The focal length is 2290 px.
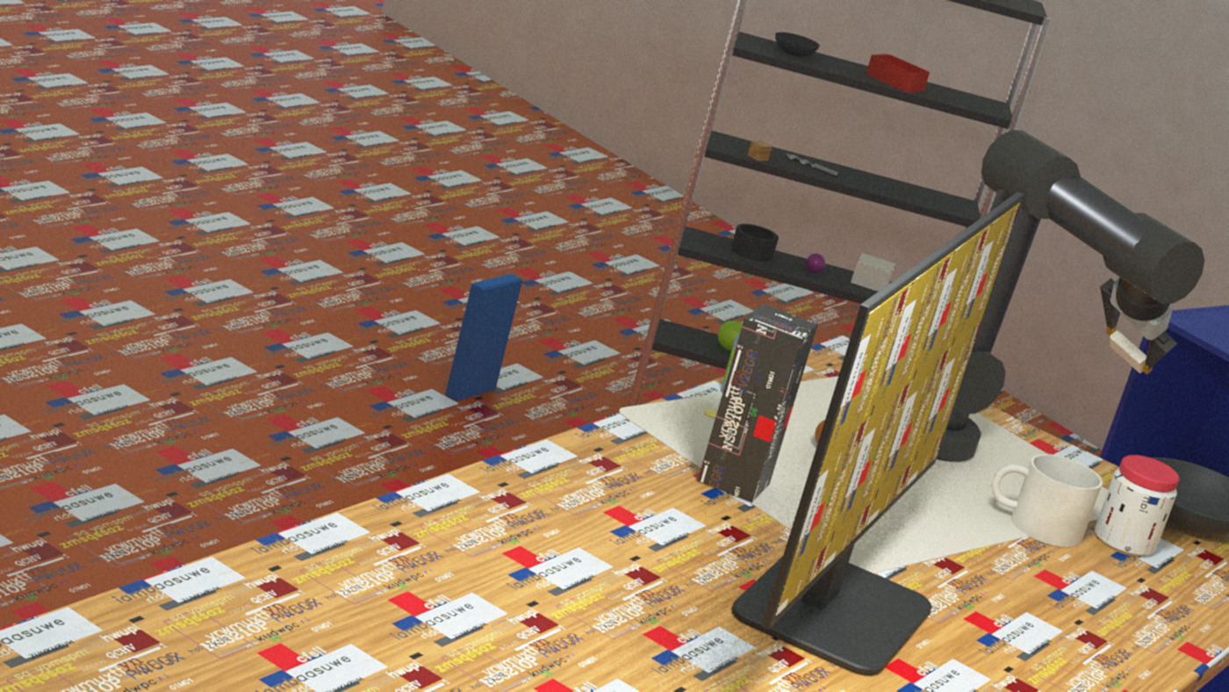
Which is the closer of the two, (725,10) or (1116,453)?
(1116,453)

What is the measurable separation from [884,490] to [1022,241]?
53.1cm

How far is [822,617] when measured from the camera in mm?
2407

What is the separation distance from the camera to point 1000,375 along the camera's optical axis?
289.5cm

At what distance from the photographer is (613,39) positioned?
6.93 meters

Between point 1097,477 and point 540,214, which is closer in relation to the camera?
point 1097,477

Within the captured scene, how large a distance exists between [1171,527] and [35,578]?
1961mm

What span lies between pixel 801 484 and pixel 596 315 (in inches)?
116.50

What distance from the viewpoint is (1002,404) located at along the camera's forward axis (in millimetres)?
5800

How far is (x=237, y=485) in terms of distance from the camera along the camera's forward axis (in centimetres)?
437.7

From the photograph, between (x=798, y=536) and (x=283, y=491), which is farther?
(x=283, y=491)

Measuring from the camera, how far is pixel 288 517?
4.31 metres

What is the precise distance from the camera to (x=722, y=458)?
104.30 inches

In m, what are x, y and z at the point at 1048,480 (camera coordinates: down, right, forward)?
(0.161, 0.517, 2.731)

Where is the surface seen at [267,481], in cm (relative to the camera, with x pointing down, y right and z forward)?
(26.2, -67.0, 442.0)

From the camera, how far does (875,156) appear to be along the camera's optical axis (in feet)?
20.25

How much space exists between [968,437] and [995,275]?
404mm

